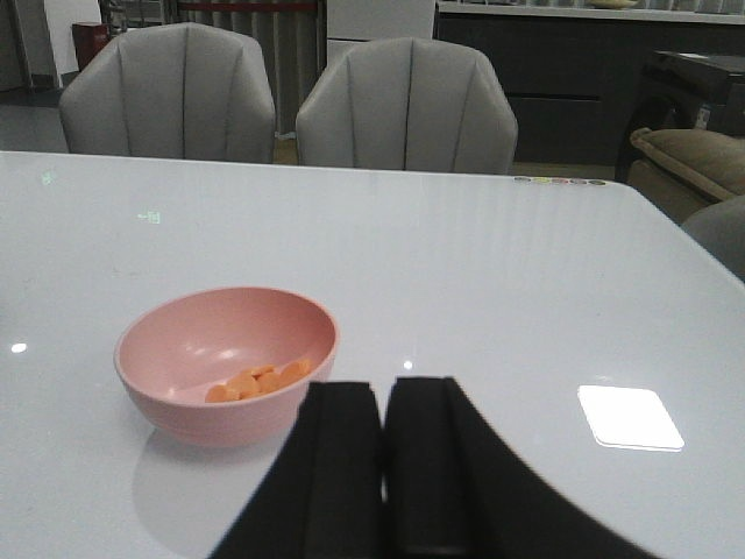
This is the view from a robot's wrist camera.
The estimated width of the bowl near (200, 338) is 129 millimetres.
